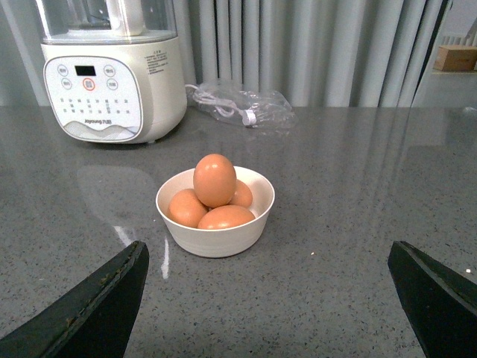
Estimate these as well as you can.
1. How far are you from the topmost egg at 215,180? Measure from the fingertips.
18.1 centimetres
2. How far must I translate sideways so my jaws align with the cream bowl at 216,236?
2.8 centimetres left
3. Along the approach vector, what's the offset from the TCP to the cream bowl at 216,236?
12.3 centimetres
